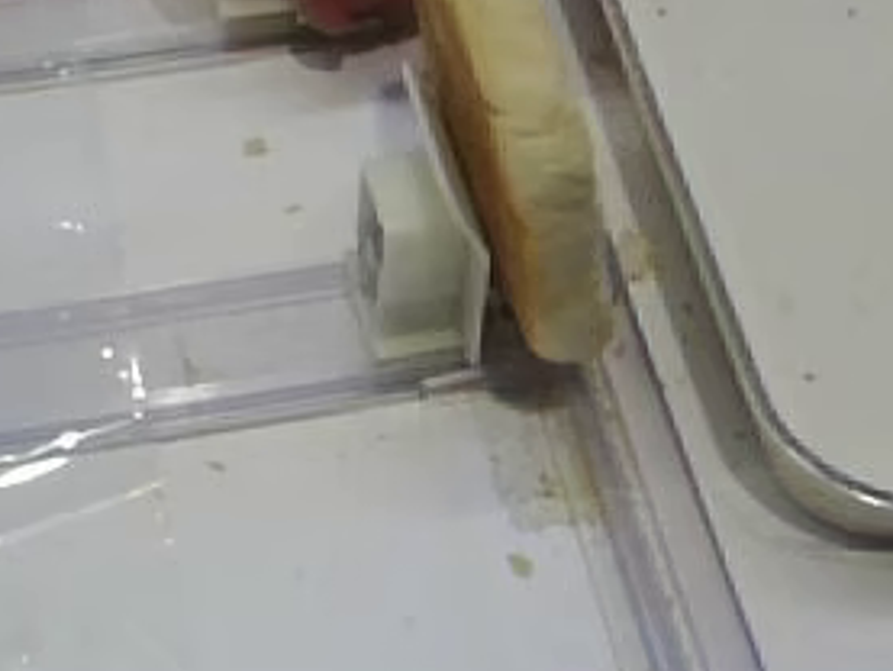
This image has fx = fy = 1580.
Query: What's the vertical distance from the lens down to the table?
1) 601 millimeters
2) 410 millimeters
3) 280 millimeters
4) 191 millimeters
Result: 3
